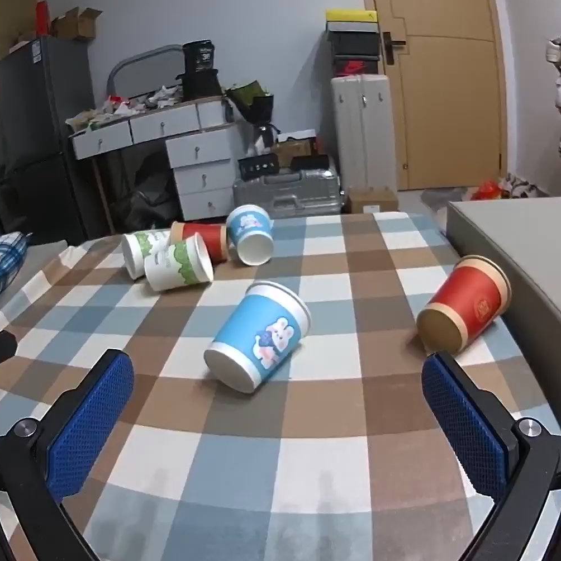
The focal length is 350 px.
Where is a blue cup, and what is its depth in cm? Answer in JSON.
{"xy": [271, 319], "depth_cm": 28.8}
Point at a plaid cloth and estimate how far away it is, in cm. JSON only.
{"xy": [330, 478], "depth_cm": 19.8}
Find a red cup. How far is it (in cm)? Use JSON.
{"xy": [476, 291], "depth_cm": 27.4}
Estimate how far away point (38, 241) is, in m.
1.976
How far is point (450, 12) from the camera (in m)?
1.602
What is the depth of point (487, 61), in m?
1.705
